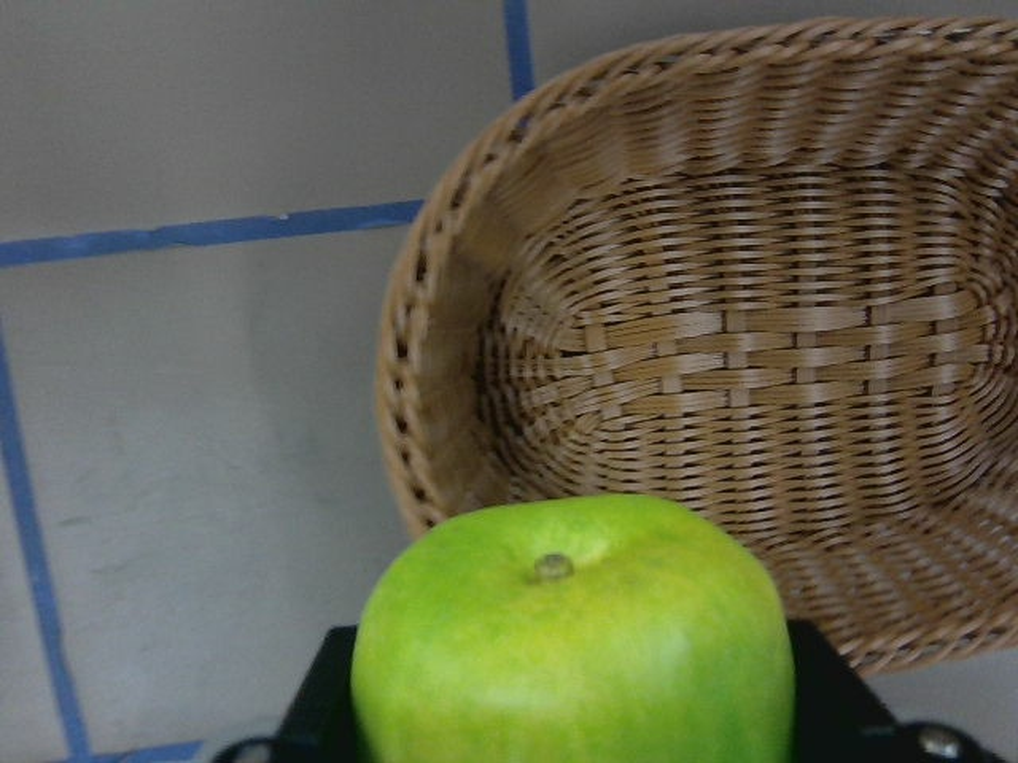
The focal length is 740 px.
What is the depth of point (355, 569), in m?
0.343
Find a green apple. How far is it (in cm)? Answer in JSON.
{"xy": [602, 628], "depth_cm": 11.6}
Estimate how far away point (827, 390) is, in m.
0.341
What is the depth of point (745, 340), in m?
0.333
